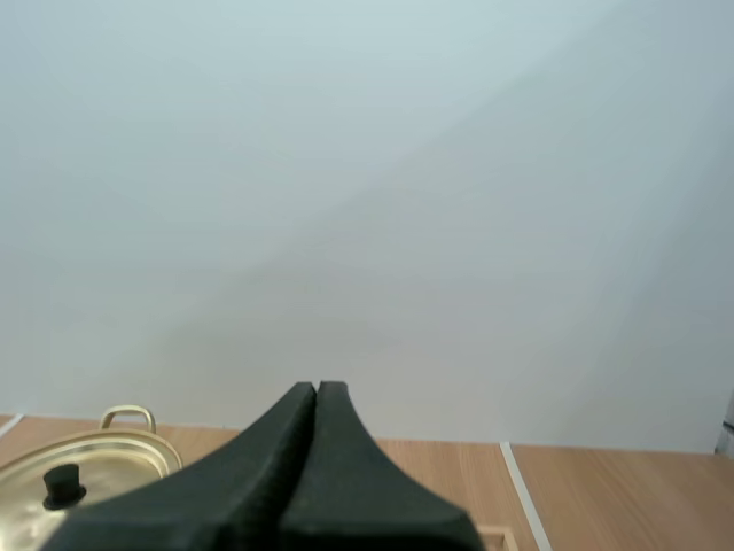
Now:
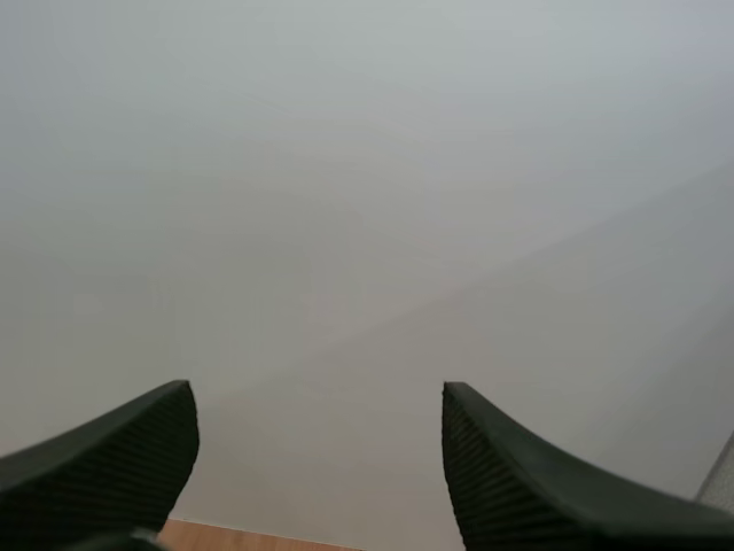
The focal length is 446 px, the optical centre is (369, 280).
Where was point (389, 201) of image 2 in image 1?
[396, 22]
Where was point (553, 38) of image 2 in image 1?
out of view
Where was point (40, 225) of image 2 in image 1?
[71, 95]
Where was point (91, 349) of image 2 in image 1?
[121, 230]
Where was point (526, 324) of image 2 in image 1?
[544, 142]
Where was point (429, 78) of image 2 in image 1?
out of view
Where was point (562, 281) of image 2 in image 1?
[572, 89]
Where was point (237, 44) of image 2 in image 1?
out of view
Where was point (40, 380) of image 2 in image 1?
[73, 275]
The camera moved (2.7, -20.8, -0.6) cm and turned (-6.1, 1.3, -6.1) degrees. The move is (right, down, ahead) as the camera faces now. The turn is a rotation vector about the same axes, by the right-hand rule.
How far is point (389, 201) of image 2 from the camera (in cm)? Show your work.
In image 1: (396, 22)
Lens distortion: small
With the camera's turn undone = (396, 22) rotated by (6.1, -1.3, 6.1) degrees = (419, -41)
Shift in y = -41 − 201 = -242 px
Pixels from centre = -41 − 280 = -321 px
Depth = (focal length × move down − pixels from centre × move ahead) / shift = (446 × (-20.8) − (-321) × (-0.6)) / (-242) = (-9276.8 − 192.6) / (-242) = -9469.4 / (-242) = 39.1 cm
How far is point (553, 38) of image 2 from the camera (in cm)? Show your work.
In image 1: out of view, so can't triangulate
Estimated depth ≈ 33.1 cm
